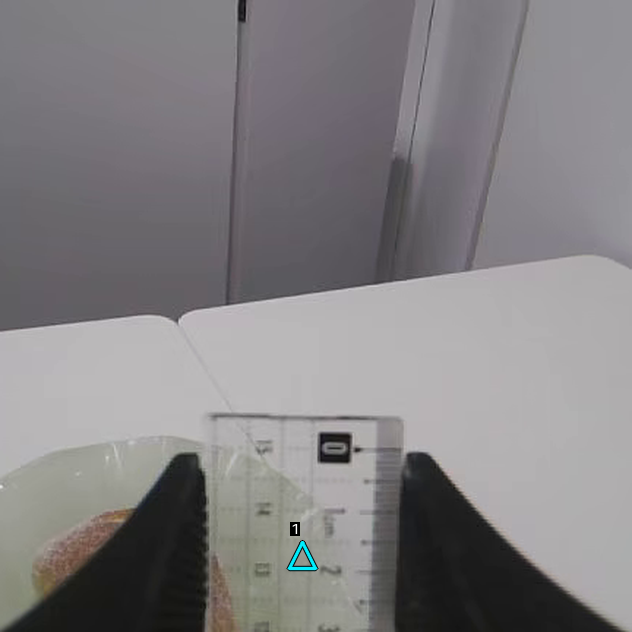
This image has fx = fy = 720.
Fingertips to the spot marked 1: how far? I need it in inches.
around 0.5 in
